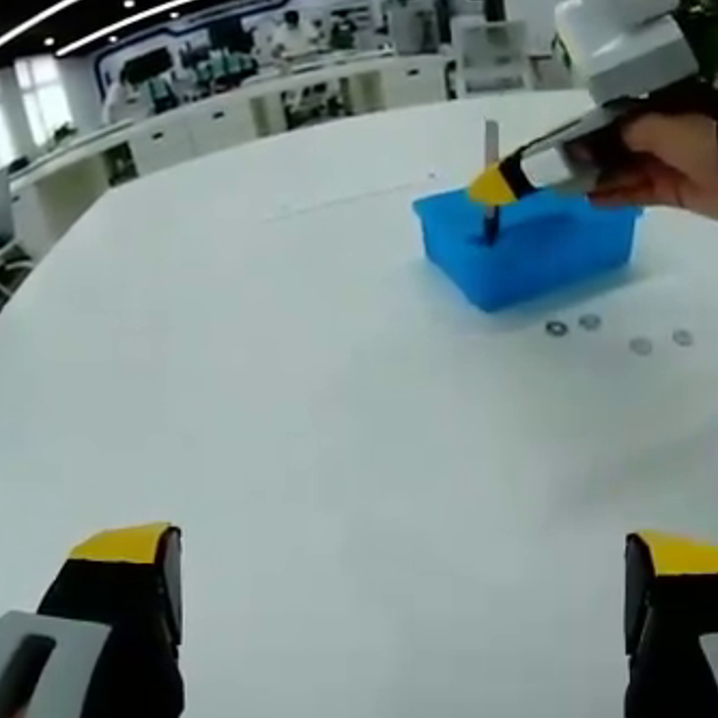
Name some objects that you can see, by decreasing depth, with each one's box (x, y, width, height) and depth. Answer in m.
- office chair: [451, 17, 84, 82], 2.460 m
- white cabinet: [383, 56, 64, 54], 2.448 m
- white cabinet: [185, 101, 73, 56], 2.303 m
- white cabinet: [129, 118, 67, 58], 2.263 m
- blue plastic bin: [413, 189, 230, 123], 0.318 m

